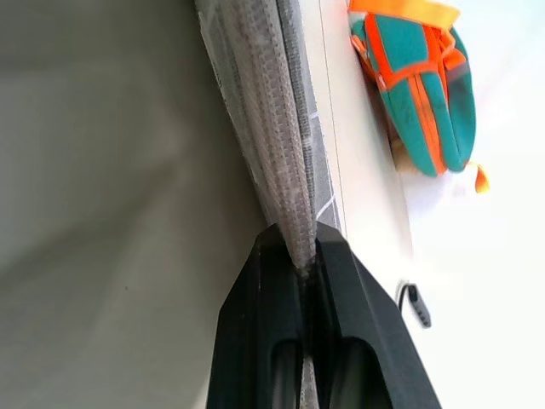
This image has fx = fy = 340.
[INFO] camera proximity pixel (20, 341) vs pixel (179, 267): Pixel (20, 341).
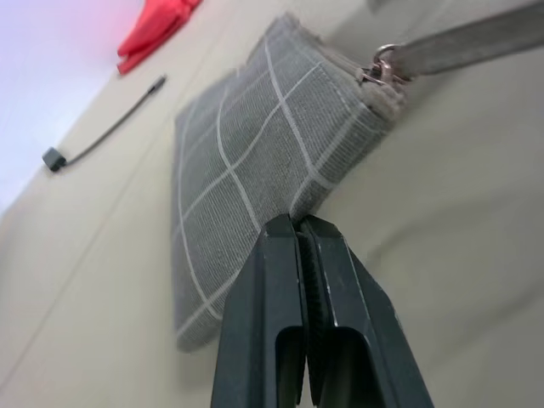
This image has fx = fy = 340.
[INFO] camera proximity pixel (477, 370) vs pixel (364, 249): Pixel (477, 370).
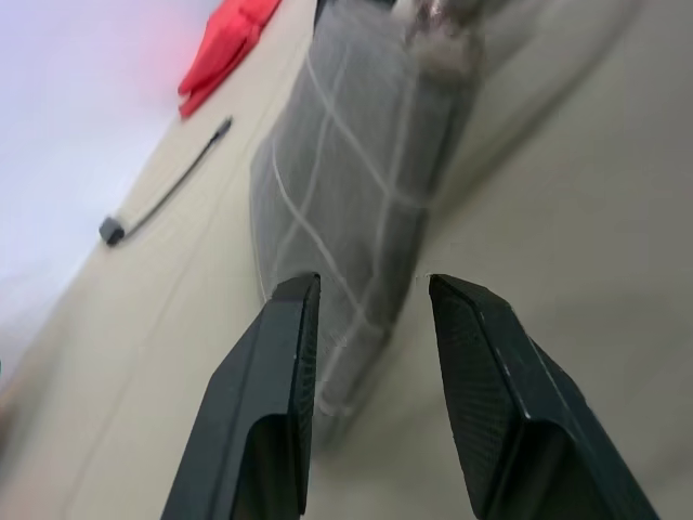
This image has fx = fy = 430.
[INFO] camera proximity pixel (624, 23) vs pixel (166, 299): Pixel (624, 23).
